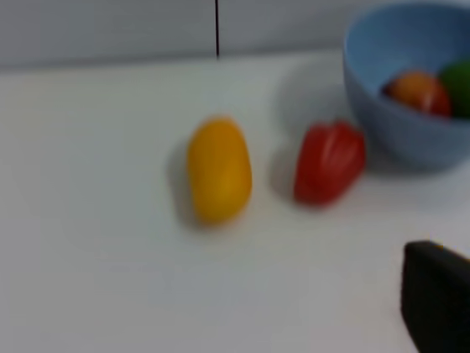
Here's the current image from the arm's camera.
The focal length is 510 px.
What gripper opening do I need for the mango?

Just about 0.056 m.

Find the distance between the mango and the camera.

Roughly 0.424 m from the viewpoint.

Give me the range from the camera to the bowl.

Somewhere near 0.420 m.

